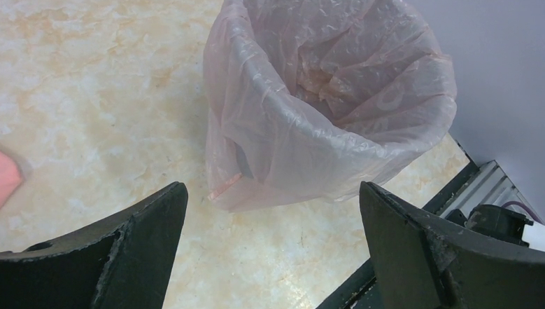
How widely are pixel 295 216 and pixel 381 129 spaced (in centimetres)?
22.6

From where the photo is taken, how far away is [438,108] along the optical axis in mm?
308

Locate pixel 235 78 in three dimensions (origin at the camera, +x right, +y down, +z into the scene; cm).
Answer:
(-3.1, -6.4, 25.4)

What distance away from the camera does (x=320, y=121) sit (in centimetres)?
24.8

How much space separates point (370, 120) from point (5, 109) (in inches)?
19.59

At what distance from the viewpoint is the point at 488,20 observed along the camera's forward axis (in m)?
0.62

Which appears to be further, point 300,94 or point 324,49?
point 300,94

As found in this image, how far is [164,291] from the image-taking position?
12.1cm

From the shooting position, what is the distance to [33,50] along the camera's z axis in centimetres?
46.0

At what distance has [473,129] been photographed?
0.74 meters

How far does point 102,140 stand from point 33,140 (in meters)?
0.09

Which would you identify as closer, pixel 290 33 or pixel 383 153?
pixel 383 153

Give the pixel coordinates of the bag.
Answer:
[320,115]

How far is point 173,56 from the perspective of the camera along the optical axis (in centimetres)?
54.2

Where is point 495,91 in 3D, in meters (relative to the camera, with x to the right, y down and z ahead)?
(0.501, -0.142, 0.670)

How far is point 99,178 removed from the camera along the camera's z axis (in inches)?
16.72

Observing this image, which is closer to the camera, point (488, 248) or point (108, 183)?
point (488, 248)

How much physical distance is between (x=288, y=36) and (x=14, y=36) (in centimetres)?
42.5
